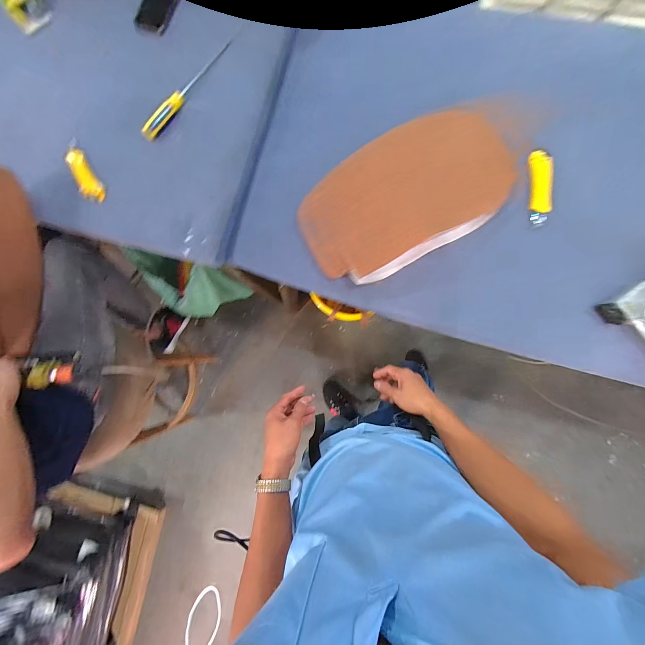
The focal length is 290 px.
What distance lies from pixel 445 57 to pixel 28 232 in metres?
1.083

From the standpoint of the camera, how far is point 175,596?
1.319 m

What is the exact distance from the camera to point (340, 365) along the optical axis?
53.58 inches

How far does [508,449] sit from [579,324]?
3.159 feet

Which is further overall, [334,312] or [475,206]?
[334,312]

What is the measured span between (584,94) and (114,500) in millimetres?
2271

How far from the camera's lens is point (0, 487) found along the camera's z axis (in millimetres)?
393

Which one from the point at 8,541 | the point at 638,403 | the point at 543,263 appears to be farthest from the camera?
the point at 638,403

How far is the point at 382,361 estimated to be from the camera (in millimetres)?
1333

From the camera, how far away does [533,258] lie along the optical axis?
2.061ft

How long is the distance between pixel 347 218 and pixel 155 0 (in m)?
0.689

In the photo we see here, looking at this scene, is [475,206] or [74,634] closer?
[475,206]

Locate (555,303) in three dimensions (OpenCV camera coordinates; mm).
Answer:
(521, -42, 639)

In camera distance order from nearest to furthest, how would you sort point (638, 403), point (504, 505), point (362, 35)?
point (504, 505) → point (362, 35) → point (638, 403)

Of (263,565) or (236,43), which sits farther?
(236,43)

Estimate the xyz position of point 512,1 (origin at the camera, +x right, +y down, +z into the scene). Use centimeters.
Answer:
(70.6, -119.5, 106.4)

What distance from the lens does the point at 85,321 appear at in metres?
0.740

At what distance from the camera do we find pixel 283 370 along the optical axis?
55.20 inches

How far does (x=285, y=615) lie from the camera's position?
0.669 ft

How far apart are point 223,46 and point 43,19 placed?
0.444 metres

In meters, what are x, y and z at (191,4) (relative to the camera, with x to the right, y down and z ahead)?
(-0.298, -0.720, 0.648)

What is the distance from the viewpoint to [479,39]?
0.703 metres

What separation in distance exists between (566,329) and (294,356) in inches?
40.61
